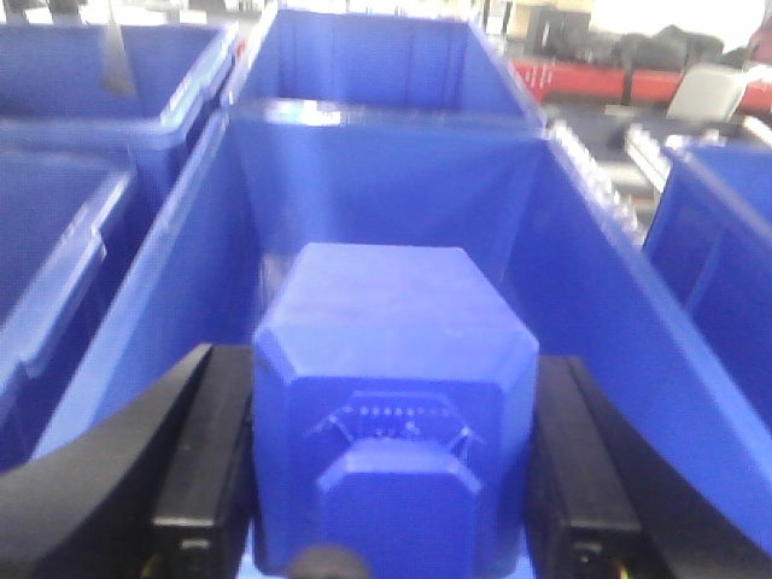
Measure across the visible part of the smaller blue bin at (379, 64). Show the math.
Physical size ≈ 32.6 cm
Endpoints: (245, 56), (511, 73)
Size in the image = √((511 − 245)² + (73 − 56)²) = 267 px
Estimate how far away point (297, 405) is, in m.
0.079
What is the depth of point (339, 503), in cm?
8.1
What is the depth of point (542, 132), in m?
0.607
